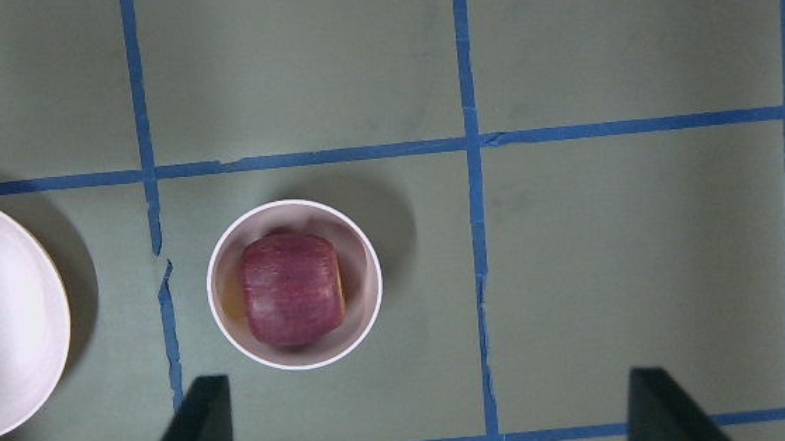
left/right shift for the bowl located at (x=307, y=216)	Left by 6.5 cm.
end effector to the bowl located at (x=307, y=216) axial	31.2 cm.
